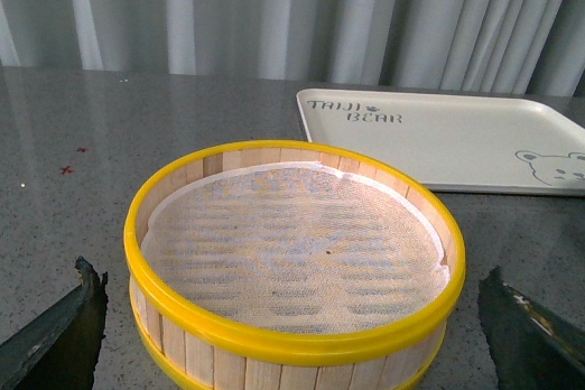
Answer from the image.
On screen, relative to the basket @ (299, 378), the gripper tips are higher.
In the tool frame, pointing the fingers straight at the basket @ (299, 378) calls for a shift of 1.6 cm right and 11.3 cm down.
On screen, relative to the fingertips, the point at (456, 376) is lower.
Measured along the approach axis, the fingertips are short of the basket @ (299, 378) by 6.6 cm.
